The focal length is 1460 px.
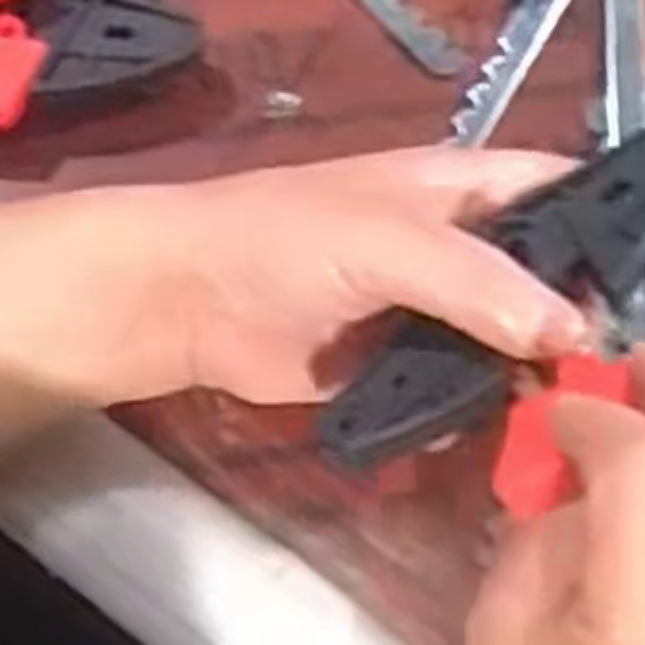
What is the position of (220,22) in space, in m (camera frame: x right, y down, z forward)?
(-0.034, -0.100, 0.489)

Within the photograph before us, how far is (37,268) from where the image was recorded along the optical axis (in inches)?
15.17

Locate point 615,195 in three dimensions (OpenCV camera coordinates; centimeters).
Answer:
(7.7, -3.4, 38.7)

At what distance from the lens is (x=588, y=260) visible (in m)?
0.378

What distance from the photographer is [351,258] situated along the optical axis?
1.195ft

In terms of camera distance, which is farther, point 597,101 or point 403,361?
point 597,101

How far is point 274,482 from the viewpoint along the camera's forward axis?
44.0 cm

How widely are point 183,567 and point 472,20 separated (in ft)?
0.661

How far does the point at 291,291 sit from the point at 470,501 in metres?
0.100

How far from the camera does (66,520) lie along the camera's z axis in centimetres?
42.0

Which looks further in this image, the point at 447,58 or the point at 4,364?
the point at 447,58

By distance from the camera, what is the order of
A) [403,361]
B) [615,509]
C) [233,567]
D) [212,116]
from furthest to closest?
1. [212,116]
2. [233,567]
3. [403,361]
4. [615,509]

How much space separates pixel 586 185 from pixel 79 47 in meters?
0.167

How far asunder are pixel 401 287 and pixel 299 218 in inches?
1.24

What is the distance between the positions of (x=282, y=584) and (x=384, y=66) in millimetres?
173

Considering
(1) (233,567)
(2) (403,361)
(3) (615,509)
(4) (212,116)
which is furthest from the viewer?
(4) (212,116)

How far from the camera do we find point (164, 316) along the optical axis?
386 mm

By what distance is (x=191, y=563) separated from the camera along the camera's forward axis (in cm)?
42.1

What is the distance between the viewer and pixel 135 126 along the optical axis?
468mm

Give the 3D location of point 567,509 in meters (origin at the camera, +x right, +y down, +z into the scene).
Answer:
(0.058, 0.044, 0.343)

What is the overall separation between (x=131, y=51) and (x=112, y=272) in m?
0.106

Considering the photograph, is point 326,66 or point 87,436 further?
point 326,66

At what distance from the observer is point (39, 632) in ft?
1.895
